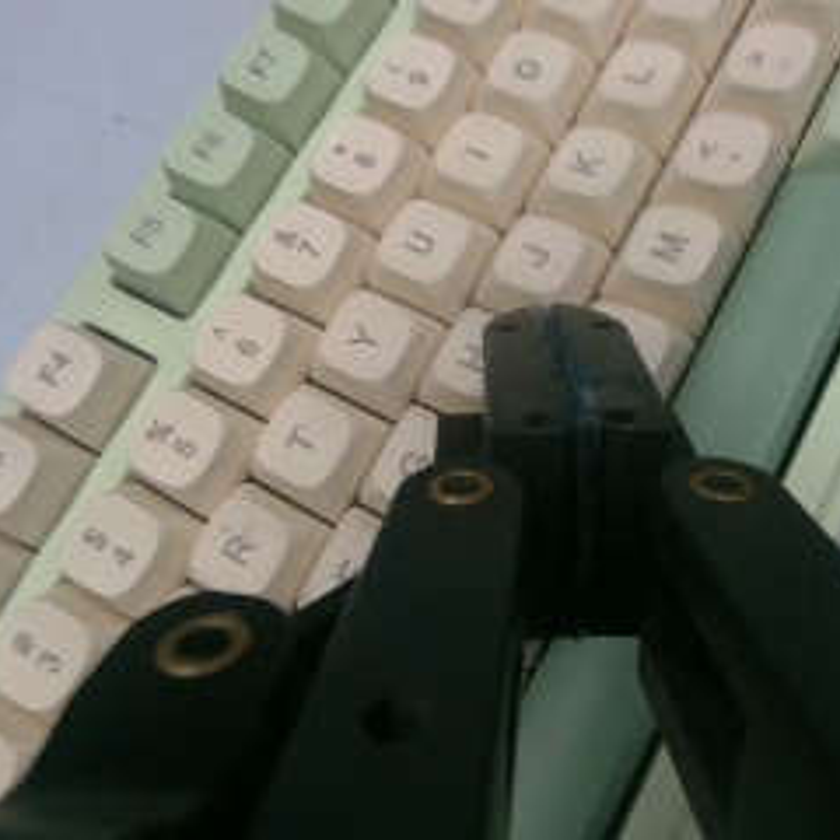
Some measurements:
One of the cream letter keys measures 0.02 meters across.
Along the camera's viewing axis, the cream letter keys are 0.14 meters out.
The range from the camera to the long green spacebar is 0.13 meters.
